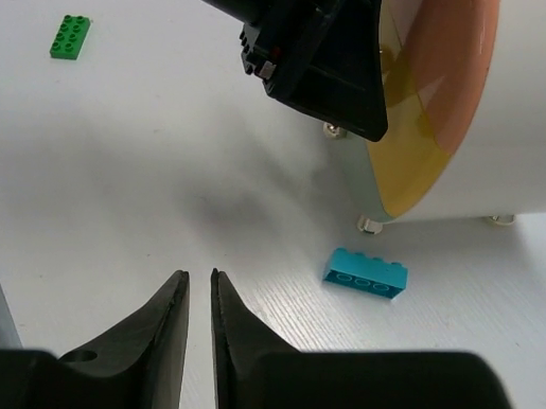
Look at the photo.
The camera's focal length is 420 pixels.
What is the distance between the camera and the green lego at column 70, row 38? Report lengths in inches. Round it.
20 inches
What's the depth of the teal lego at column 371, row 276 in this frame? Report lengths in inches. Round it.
14 inches
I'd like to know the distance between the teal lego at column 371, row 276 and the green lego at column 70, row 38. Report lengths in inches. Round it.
17 inches
